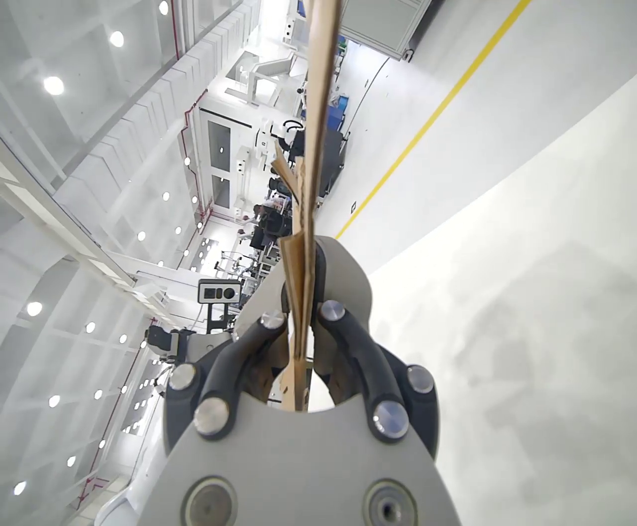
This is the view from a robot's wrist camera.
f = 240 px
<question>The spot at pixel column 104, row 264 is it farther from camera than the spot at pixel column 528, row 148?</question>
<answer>Yes.</answer>
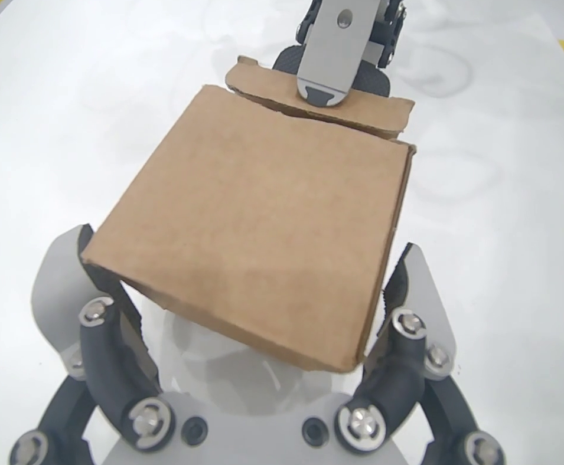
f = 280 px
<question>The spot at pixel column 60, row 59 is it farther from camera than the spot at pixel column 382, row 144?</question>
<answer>Yes.</answer>
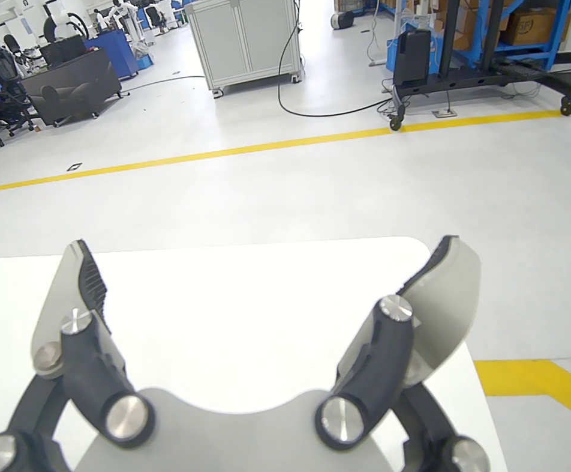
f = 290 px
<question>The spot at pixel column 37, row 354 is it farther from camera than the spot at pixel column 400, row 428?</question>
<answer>No.</answer>
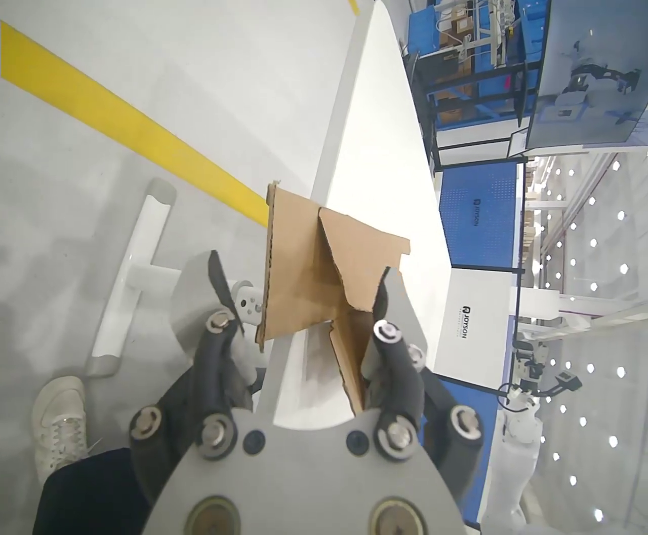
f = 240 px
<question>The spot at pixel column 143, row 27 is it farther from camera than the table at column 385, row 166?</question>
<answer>Yes.</answer>
